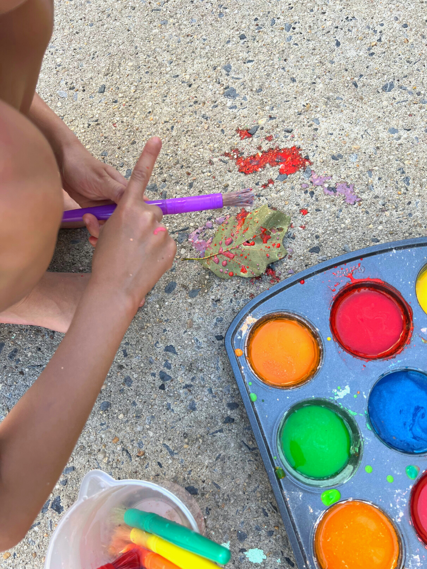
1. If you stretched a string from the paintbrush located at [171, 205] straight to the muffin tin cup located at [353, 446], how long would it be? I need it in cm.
approx. 23 centimetres
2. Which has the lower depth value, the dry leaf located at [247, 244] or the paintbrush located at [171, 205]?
the paintbrush
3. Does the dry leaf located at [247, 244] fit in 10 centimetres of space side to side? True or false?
true
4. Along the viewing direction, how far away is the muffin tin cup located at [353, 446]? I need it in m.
approx. 0.42 metres
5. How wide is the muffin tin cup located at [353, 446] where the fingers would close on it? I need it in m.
approx. 0.07 metres
